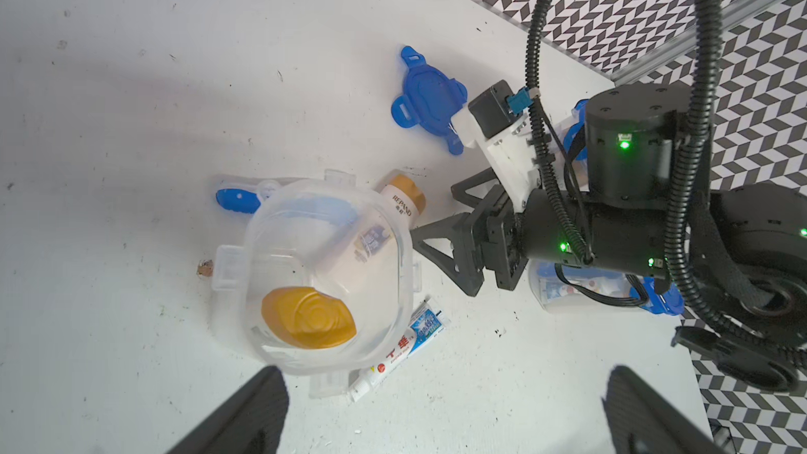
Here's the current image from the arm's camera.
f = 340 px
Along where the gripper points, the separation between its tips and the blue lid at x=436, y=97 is 13.9 inches.
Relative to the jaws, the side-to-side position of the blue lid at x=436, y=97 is 0.3 inches to the right.
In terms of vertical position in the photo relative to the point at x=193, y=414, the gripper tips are further up.
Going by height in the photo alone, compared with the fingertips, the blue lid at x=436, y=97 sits higher.
